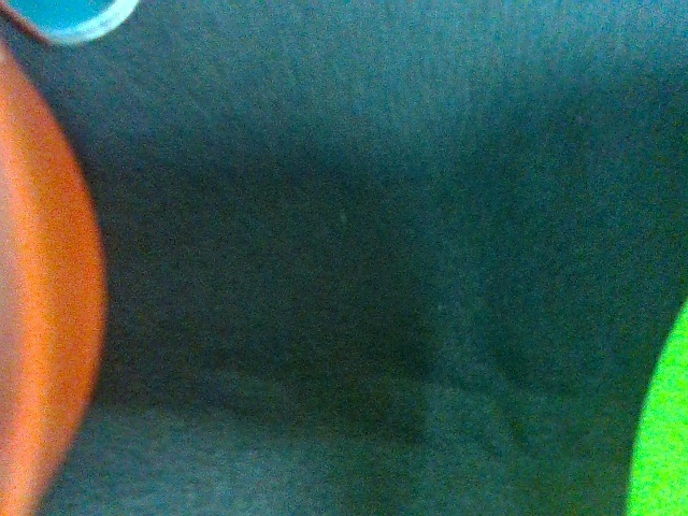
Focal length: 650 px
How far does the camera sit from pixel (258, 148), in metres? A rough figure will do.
0.10 metres
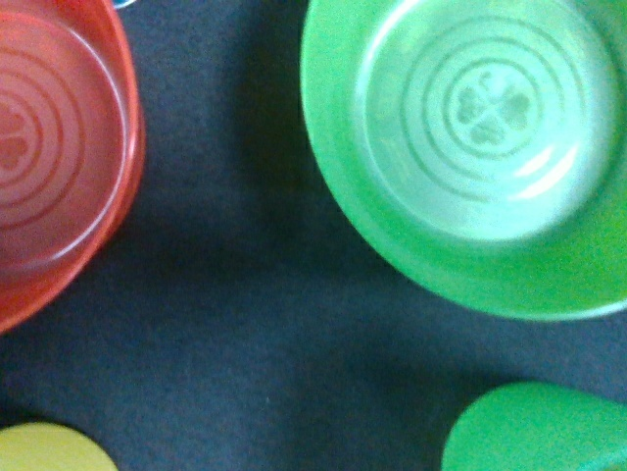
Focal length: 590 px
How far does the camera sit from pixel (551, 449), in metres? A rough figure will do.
0.13 metres
